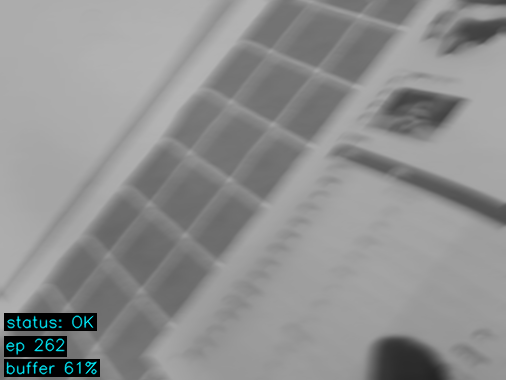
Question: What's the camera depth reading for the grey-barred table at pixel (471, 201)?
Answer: 35.4 centimetres

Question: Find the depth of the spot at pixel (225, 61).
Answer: 55.4 centimetres

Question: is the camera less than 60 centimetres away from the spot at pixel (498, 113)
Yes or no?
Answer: yes

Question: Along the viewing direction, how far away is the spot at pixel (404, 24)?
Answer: 46.4 centimetres

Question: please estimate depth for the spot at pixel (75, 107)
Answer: 65.0 centimetres

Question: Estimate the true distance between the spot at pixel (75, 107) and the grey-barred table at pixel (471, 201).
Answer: 37.0 centimetres

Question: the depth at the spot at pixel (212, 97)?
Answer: 54.2 centimetres

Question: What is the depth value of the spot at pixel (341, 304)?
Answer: 36.5 centimetres

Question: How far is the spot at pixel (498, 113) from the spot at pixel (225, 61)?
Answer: 22.3 centimetres

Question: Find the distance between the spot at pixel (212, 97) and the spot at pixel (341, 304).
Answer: 21.2 centimetres

